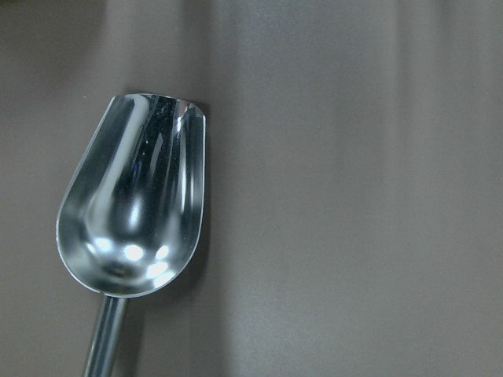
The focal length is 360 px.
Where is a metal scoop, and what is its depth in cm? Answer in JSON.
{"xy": [129, 205], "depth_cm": 24.7}
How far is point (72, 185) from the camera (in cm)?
24.8
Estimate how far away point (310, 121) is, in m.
0.276
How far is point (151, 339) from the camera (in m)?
0.285
